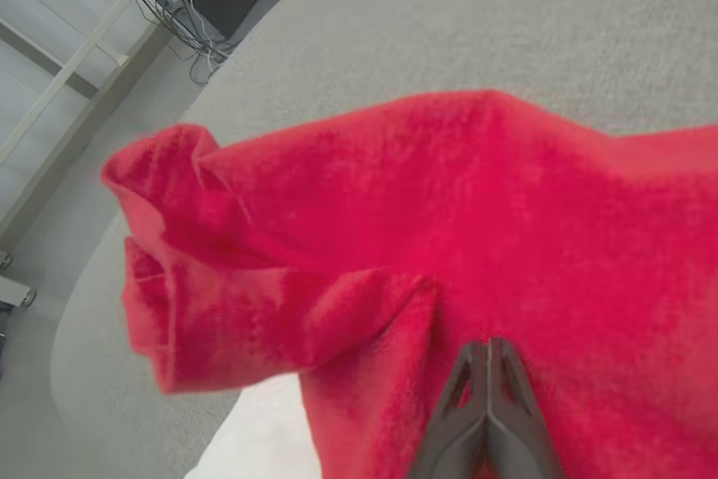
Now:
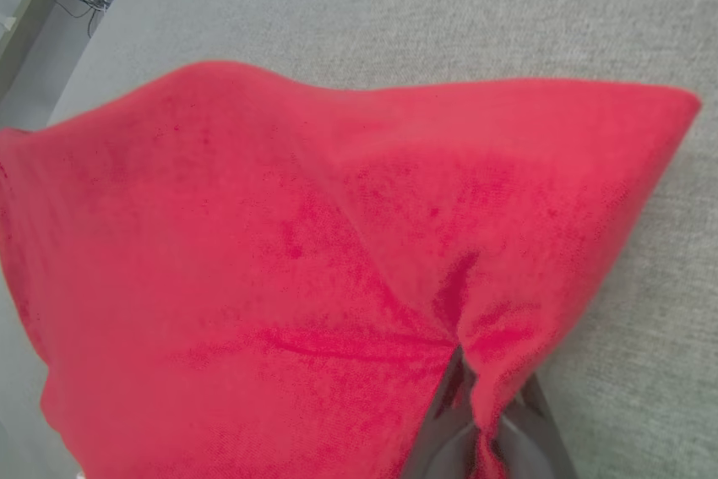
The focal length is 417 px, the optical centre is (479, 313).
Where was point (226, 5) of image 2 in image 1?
[375, 50]
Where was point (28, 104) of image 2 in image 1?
[125, 129]
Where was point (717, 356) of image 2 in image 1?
out of view
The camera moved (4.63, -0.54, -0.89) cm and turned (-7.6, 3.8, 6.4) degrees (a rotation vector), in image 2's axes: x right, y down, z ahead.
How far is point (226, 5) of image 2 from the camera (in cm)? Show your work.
Same point in image 1: (375, 50)
Lens distortion: too large to triangulate
Depth by eye ≈ 22.9 cm
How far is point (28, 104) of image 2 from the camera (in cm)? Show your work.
Same point in image 1: (125, 129)
Lens distortion: too large to triangulate
Depth by eye ≈ 155.0 cm
